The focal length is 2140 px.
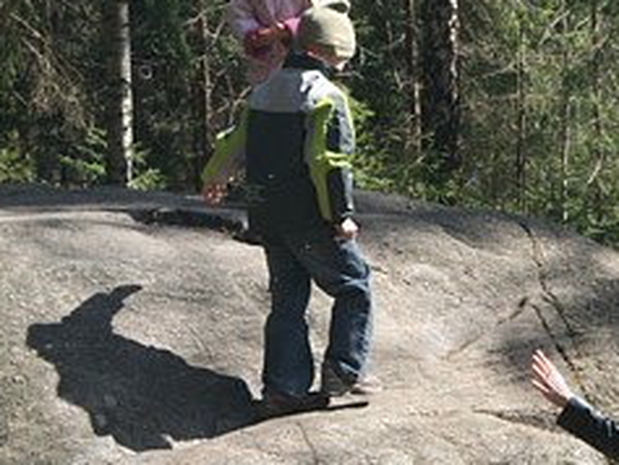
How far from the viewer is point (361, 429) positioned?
6544 millimetres

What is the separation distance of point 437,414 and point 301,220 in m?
0.76

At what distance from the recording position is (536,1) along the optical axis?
31.8m

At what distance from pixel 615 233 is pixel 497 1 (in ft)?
13.3

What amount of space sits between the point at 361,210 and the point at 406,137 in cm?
1360

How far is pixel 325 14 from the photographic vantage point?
7.07m

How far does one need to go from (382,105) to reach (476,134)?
1.33 m

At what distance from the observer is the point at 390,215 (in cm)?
834

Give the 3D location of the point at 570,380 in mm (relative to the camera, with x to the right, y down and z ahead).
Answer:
(875, 496, 7219)

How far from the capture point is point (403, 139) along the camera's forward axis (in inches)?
864

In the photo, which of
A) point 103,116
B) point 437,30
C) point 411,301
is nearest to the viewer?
point 411,301

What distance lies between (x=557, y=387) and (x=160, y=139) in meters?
21.8

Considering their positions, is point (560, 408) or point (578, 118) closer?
point (560, 408)

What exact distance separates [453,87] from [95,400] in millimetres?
15017

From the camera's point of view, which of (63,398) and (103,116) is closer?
(63,398)

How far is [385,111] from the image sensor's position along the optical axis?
27288 mm

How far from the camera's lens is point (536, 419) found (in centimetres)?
683

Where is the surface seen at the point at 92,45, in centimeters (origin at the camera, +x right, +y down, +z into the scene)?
(-242, -208, 2392)

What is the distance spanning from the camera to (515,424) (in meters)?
6.73

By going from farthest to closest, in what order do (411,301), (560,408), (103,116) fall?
1. (103,116)
2. (411,301)
3. (560,408)

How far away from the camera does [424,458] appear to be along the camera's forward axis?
6.43 m

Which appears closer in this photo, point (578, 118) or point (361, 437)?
point (361, 437)

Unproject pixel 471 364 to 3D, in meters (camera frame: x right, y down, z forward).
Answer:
(0.55, 0.45, 7.34)
